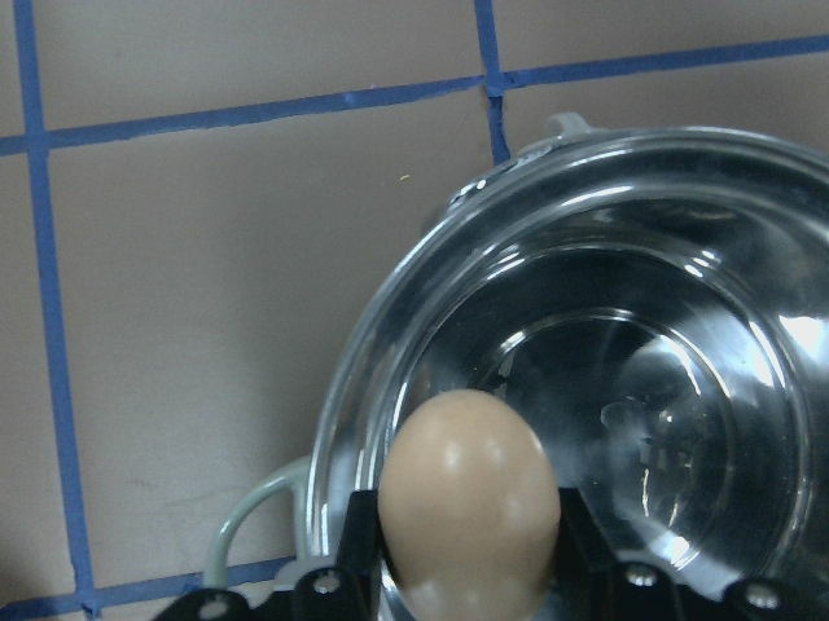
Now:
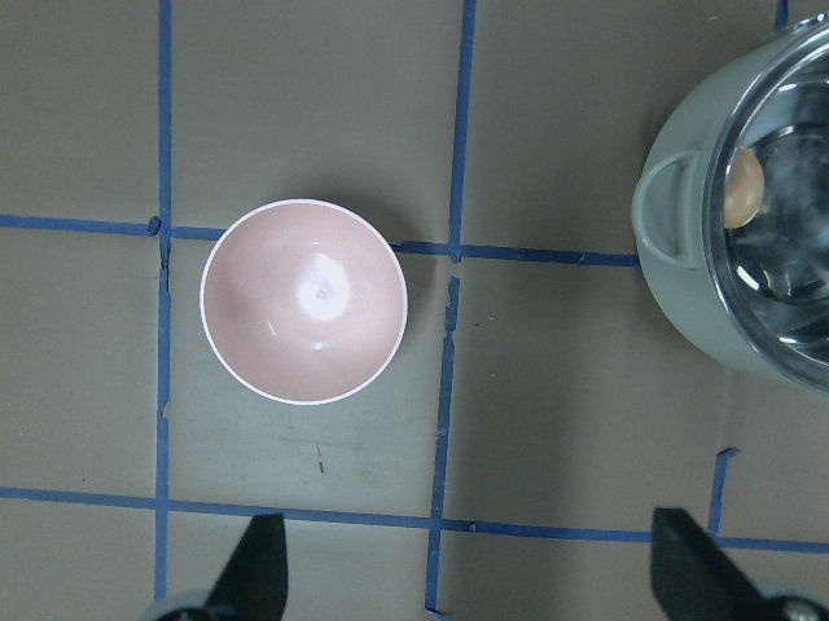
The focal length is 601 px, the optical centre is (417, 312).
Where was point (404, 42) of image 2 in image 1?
out of view
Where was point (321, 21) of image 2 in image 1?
out of view
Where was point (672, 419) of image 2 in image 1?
out of view
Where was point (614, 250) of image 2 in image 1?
hidden
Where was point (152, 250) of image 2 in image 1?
out of view
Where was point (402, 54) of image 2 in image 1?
out of view
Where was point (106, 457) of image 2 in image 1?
out of view
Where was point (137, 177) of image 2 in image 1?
out of view
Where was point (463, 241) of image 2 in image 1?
[98, 582]
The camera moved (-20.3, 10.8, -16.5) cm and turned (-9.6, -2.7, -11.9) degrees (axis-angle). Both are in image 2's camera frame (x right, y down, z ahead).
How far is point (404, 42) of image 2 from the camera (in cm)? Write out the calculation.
Match in image 1: out of view, so can't triangulate
Depth ≈ 47.3 cm
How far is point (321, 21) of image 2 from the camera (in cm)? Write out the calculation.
Match in image 1: out of view, so can't triangulate
Depth ≈ 47.2 cm
